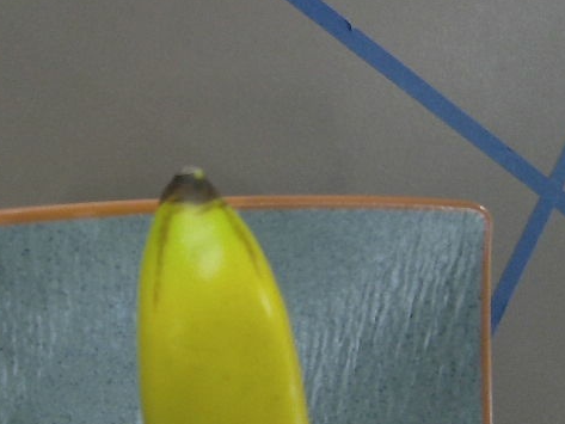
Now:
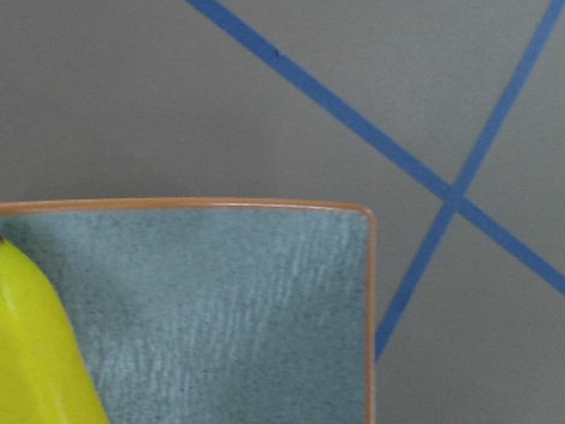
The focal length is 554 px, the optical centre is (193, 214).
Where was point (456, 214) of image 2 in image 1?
[554, 210]
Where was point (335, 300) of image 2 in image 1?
[443, 316]
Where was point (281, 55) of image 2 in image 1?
[354, 31]
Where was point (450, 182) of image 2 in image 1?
[547, 173]
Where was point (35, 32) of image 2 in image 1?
[75, 9]
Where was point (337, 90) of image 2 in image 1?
[418, 70]
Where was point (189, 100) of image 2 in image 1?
[252, 85]
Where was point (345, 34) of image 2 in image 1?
[426, 5]
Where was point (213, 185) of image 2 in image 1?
[280, 183]
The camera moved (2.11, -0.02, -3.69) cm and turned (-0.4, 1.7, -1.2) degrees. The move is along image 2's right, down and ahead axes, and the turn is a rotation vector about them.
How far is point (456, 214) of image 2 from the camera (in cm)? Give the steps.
In image 1: (554, 210)
Lens distortion: small
Without the rotation = (554, 210) rotated by (0.4, -1.7, 1.2) degrees = (531, 213)
Shift in x = 531 - 456 = 75 px
Pixels from centre = 531 - 193 = 338 px
Depth = (focal length * move right - pixels from centre * move ahead) / shift = (554 * 2.11 - 338 * (-3.69)) / 75 = (1168.94 - (-1247.22)) / 75 = 2416.16 / 75 = 32.2 cm
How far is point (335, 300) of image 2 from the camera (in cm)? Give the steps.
In image 1: (443, 316)
Lens distortion: small
Without the rotation = (443, 316) rotated by (0.4, -1.7, 1.2) degrees = (421, 316)
Shift in x = 421 - 335 = 86 px
Pixels from centre = 421 - 193 = 228 px
Depth = (focal length * move right - pixels from centre * move ahead) / shift = (554 * 2.11 - 228 * (-3.69)) / 86 = (1168.94 - (-841.32)) / 86 = 2010.26 / 86 = 23.4 cm
